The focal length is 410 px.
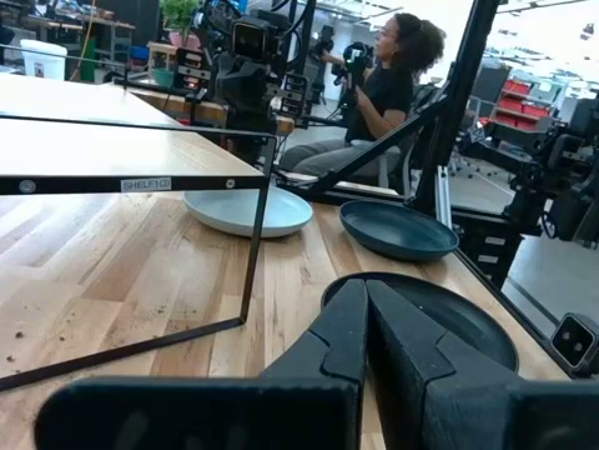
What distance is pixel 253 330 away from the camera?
393 millimetres

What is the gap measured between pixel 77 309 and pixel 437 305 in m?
0.377

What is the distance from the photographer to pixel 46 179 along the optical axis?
253mm

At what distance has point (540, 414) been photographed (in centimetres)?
3.3

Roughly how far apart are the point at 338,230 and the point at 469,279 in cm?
22.0

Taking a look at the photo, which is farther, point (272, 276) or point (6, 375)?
point (272, 276)

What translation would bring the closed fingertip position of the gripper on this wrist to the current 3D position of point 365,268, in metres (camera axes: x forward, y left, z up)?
(0.449, -0.073, -0.040)

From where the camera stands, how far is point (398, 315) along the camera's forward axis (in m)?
0.080

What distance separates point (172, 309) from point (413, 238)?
0.421 meters

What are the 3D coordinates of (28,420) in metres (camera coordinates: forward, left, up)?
(0.271, 0.173, -0.125)

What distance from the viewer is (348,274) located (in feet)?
1.750

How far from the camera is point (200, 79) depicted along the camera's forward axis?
626 mm

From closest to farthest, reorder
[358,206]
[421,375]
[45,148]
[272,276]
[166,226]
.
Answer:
[421,375] → [45,148] → [272,276] → [166,226] → [358,206]

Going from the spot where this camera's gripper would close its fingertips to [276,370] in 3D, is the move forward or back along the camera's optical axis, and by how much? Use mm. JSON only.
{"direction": "back", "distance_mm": 48}

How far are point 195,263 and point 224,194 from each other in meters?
0.206

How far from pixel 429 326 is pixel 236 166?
291 mm

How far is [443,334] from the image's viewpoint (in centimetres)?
7.1

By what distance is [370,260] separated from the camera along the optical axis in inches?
22.96

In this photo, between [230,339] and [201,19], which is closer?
[230,339]

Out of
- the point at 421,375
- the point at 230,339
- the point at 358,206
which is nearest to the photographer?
the point at 421,375

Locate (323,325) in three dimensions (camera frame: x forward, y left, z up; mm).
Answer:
(76, -5, -19)

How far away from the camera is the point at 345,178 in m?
0.777

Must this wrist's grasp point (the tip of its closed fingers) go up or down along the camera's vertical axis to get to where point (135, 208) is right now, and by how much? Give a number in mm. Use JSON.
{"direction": "up", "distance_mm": 44}

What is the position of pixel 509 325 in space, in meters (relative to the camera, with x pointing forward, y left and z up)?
(0.475, -0.259, -0.124)

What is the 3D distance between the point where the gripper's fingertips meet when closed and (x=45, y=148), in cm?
28.0

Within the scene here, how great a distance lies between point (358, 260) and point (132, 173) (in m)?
0.364

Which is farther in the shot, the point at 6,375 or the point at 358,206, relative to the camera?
the point at 358,206
